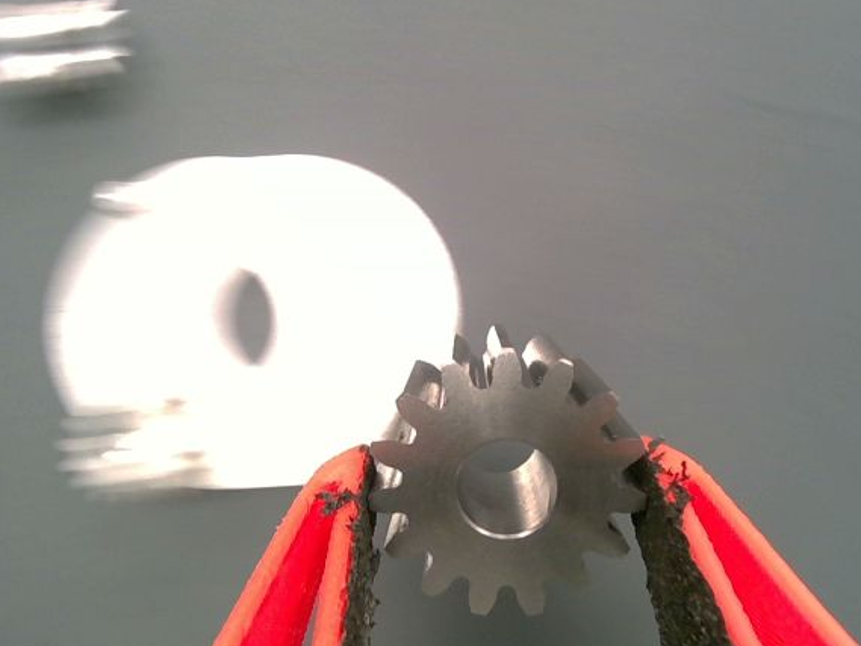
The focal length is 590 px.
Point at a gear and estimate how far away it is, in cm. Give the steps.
Location: (509, 486)
Edge pixels: (388, 551), (611, 393)
Size in pixels = √((611 − 388)² + (551 − 393)²) = 273 px
Actual size ≈ 4.0 cm
Distance from the camera = focal length × actual size ÷ size in pixels = 590 × 4.0 ÷ 273 = 8.6 cm
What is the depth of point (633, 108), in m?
0.243
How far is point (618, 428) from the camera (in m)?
0.085
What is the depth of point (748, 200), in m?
0.241
